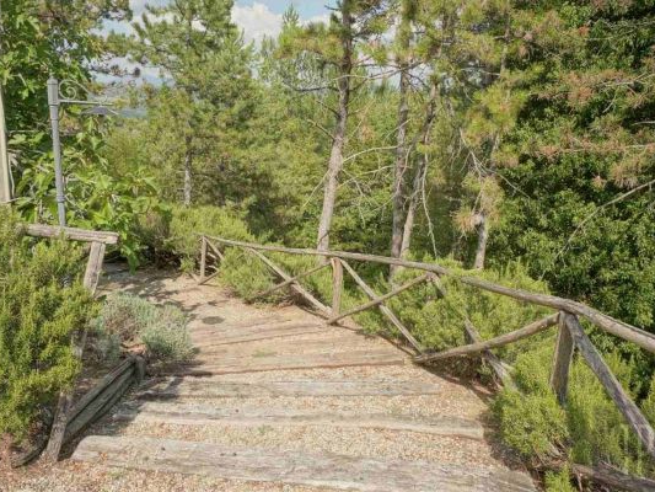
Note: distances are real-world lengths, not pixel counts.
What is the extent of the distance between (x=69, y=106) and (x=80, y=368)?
2.84 metres

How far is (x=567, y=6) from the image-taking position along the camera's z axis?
9865 millimetres

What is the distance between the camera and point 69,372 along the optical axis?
8.10ft

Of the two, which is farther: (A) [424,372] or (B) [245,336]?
(B) [245,336]

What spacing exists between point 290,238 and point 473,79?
38.4 feet

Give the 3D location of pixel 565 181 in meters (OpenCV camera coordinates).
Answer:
(5.13, -1.40, 10.14)

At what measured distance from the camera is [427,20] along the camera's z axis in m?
7.67

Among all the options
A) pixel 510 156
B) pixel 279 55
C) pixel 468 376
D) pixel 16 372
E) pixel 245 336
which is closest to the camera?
pixel 16 372

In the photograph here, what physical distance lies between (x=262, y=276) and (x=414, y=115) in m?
5.51

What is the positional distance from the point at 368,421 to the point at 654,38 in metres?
10.1

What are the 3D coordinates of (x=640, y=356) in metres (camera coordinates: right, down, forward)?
(6.10, 2.15, 9.24)

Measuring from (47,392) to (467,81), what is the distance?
950cm

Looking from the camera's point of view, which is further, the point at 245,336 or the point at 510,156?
the point at 510,156

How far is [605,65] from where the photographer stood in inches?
378

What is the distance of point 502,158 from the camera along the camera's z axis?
32.2ft

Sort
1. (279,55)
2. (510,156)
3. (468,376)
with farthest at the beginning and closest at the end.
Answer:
(510,156) → (279,55) → (468,376)

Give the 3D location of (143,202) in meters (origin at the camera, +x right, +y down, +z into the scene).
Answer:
(-1.74, -0.41, 4.17)

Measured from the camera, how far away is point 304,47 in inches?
292

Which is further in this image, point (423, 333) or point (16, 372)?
point (423, 333)

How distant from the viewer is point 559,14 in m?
9.90

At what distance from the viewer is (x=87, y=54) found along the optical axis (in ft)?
15.2

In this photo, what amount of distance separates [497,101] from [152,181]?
671 cm

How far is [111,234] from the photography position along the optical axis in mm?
2866
